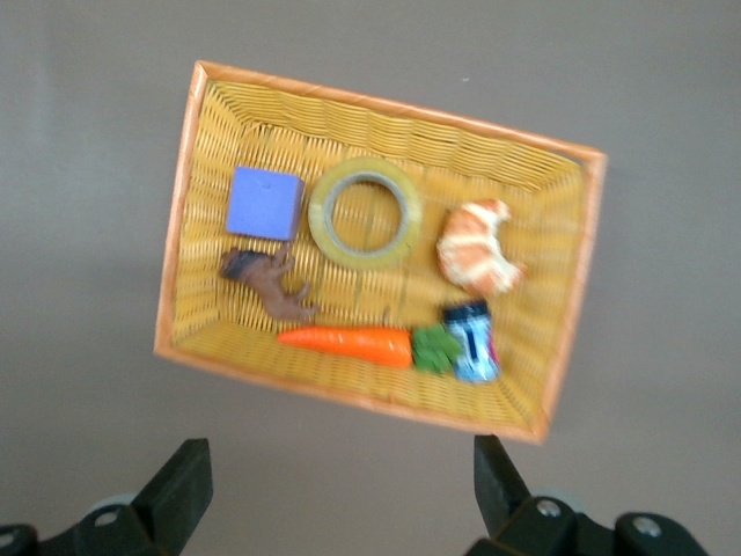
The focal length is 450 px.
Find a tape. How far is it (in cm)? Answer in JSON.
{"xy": [376, 170], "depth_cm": 43.8}
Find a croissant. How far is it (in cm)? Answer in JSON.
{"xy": [475, 263], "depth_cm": 44.4}
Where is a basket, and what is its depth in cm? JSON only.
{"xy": [248, 118], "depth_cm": 46.3}
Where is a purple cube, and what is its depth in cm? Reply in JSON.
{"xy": [266, 197], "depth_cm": 42.4}
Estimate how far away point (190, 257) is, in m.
0.441
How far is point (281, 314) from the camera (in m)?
0.470
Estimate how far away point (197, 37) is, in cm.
47.5
